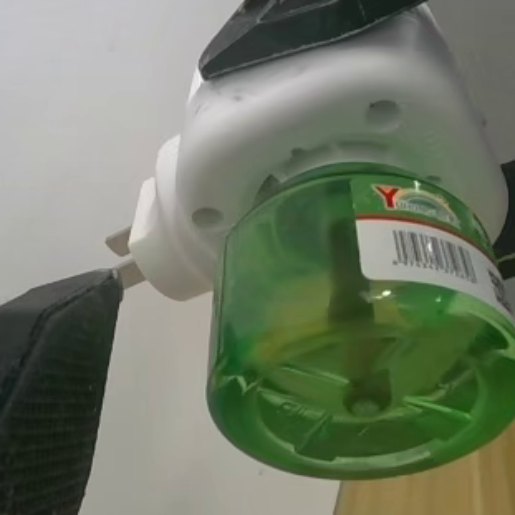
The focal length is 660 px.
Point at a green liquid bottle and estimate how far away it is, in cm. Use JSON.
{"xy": [368, 356], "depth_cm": 8.7}
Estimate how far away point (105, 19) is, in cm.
34.0
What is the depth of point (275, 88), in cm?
10.2
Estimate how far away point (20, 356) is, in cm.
6.9
